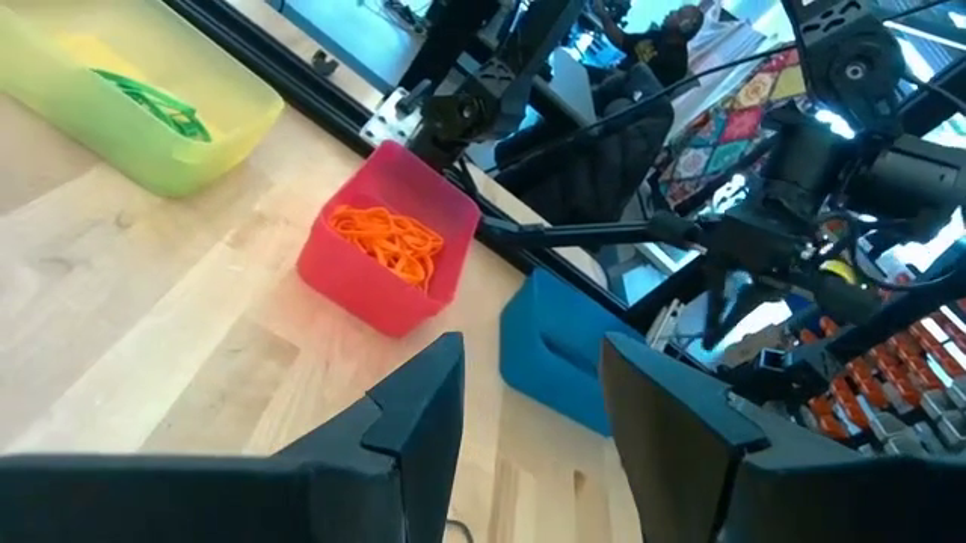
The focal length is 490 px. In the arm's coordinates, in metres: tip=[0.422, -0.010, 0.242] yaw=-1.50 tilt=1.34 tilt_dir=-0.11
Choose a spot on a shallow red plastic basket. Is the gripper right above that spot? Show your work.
Shallow red plastic basket: pixel (397, 183)
Spot straight below the gripper: below the picture
Offset right in the picture ~ 0.009 m
Offset up in the picture ~ 0.405 m
Picture right, in the arm's axes = (cos(yaw), sin(yaw)) = (cos(-1.50), sin(-1.50)) = (0.071, -0.997)
Picture up, in the arm's axes = (-sin(yaw), cos(yaw)) = (0.997, 0.071)
Move = offset right * picture right + offset up * picture up = 0.009 * (0.071, -0.997) + 0.405 * (0.997, 0.071) = (0.404, 0.020) m
Goal = tip + move = (0.422, -0.010) + (0.404, 0.020) = (0.826, 0.010) m
Distance to move = sqrt(0.404**2 + 0.020**2) = 0.404 m
Lined up (within 0.02 m)? 0.404 >= 0.02, so no
